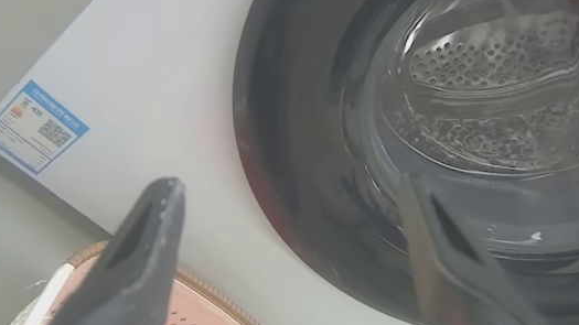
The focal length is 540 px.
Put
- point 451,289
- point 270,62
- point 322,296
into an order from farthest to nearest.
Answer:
point 322,296
point 270,62
point 451,289

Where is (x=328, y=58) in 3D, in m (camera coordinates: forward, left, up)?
(0.397, -0.029, 0.076)

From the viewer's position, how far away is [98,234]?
0.648m

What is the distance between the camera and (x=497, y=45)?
416 mm

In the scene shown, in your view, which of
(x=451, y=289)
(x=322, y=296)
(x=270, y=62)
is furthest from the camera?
(x=322, y=296)

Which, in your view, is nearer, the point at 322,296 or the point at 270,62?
the point at 270,62

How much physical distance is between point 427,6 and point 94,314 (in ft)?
1.184

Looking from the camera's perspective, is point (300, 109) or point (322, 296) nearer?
point (300, 109)

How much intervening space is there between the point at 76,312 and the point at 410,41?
0.375 m

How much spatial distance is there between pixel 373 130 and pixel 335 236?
0.341 feet

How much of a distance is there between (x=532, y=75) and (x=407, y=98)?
10.1cm

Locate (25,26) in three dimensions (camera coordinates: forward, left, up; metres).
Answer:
(0.717, 0.348, 0.180)

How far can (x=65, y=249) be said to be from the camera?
23.85 inches

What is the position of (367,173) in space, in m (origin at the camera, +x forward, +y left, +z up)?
(0.473, -0.069, -0.010)

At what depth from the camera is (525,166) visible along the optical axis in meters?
0.483

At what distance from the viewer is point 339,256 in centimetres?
50.5

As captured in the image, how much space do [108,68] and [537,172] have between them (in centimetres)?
39.2

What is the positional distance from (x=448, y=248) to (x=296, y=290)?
557 mm

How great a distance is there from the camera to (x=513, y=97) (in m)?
0.446

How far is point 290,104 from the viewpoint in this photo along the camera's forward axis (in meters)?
0.419

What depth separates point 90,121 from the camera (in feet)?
1.682

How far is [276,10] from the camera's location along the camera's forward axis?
372 mm
